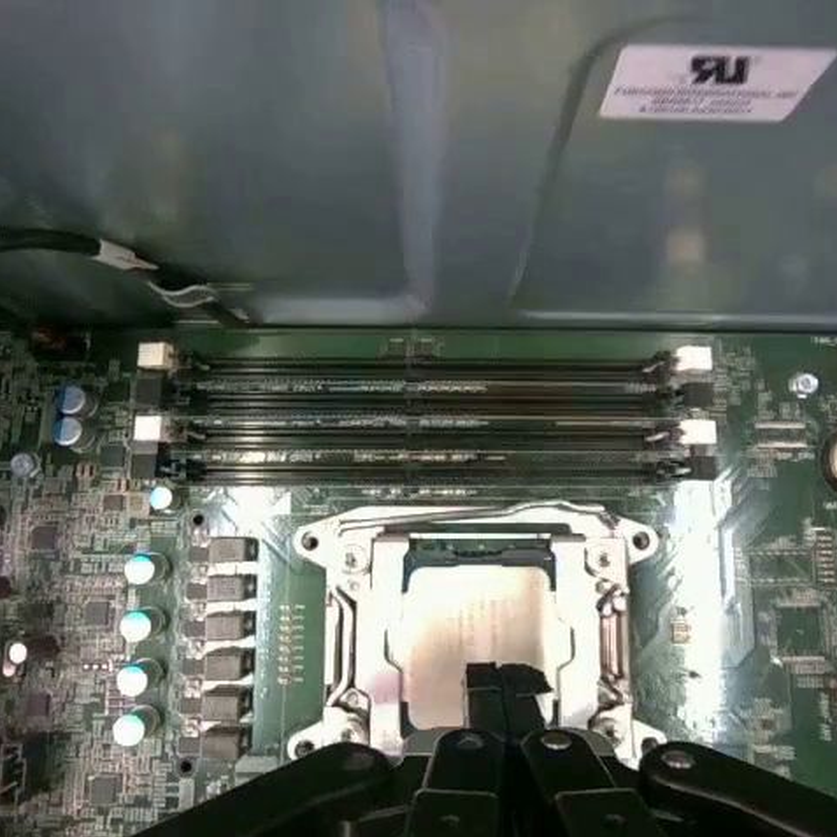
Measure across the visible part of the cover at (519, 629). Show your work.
True size ~ 8.3 cm
Opposite edges: (325, 629), (629, 629)
Size in the image = 629 - 325 = 304 px
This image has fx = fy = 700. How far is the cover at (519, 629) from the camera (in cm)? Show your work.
Depth = focal length * true size / size in the image = 700 * 8.3 / 304 = 19.1 cm
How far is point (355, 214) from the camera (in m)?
0.150
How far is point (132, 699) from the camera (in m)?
0.188
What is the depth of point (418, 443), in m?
0.201
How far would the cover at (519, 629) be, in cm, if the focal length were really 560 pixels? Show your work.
Depth = focal length * true size / size in the image = 560 * 8.3 / 304 = 15.3 cm
